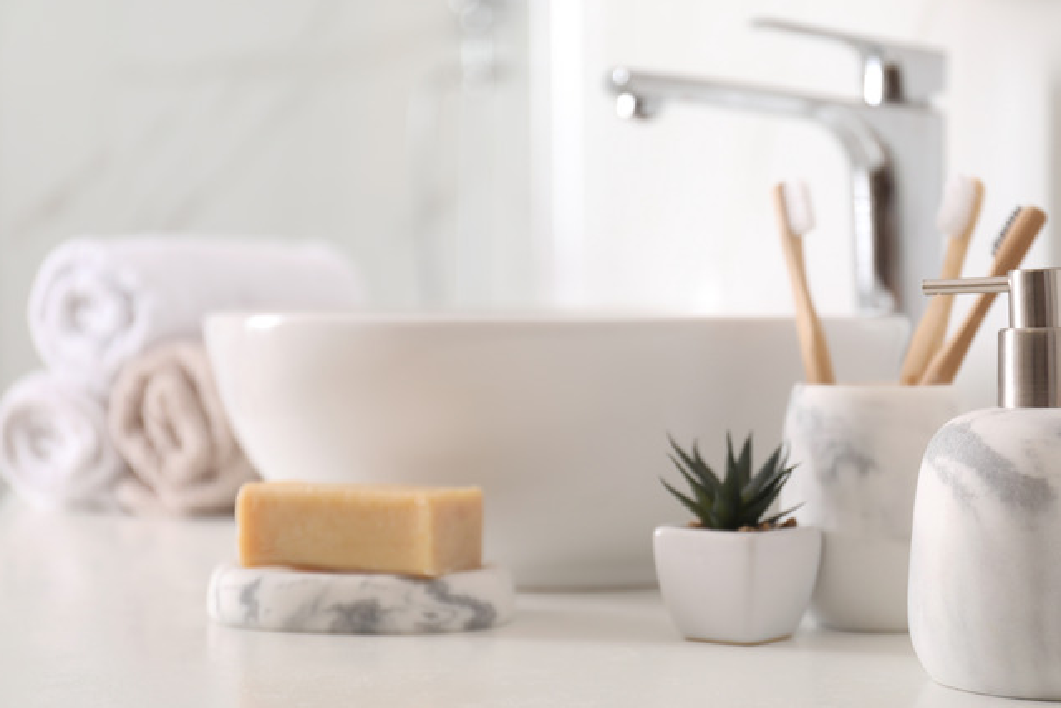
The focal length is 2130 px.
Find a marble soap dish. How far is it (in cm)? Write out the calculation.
Pixel: (358, 601)
Edges: (206, 601), (514, 604)
Apparent span = √((514 − 206)² + (604 − 601)²) = 308 px
True span ≈ 13.9 cm
Distance from the camera = focal length × true span / apparent span = 2130 × 13.9 / 308 = 96.1 cm
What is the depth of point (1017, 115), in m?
1.18
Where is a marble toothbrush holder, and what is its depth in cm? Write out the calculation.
Pixel: (861, 489)
Edges: (854, 629), (867, 387)
Apparent span = √((867 − 854)² + (629 − 387)²) = 242 px
True span ≈ 10.7 cm
Distance from the camera = focal length × true span / apparent span = 2130 × 10.7 / 242 = 94.2 cm
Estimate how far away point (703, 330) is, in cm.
103.2
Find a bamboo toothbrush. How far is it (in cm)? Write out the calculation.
Pixel: (957, 246)
Edges: (914, 383), (970, 178)
Apparent span = √((970 − 914)² + (383 − 178)²) = 213 px
True span ≈ 9.7 cm
Distance from the camera = focal length × true span / apparent span = 2130 × 9.7 / 213 = 97.0 cm
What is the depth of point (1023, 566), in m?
0.80
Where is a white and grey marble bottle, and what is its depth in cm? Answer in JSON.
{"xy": [1048, 524], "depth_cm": 80.2}
